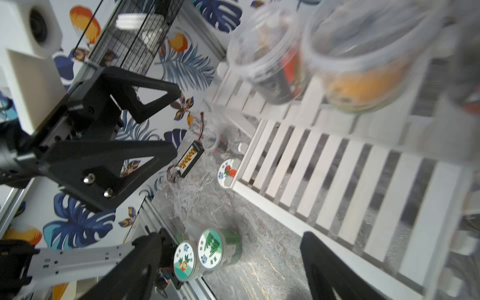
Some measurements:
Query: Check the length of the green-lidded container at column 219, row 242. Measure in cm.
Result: 11.2
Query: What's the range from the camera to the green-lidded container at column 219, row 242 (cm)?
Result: 39.4
